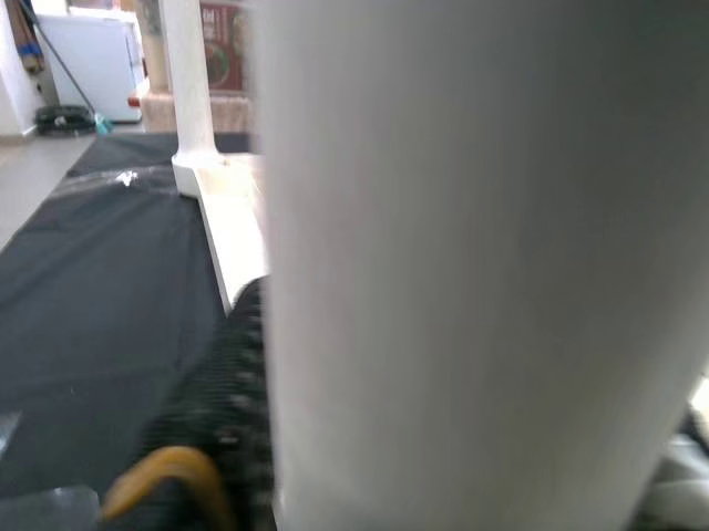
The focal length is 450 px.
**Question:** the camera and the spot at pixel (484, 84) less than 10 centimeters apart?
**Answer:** Yep.

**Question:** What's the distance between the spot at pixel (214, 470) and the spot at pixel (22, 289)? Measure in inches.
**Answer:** About 11.9 inches apart.

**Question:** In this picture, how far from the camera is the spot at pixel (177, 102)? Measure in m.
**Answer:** Roughly 0.412 meters.

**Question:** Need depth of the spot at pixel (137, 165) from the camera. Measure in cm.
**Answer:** 50.8 centimeters from the camera.

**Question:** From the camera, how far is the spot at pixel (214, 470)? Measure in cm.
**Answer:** Its depth is about 6.5 centimeters.

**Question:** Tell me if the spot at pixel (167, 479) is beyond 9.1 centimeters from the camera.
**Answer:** Nope.

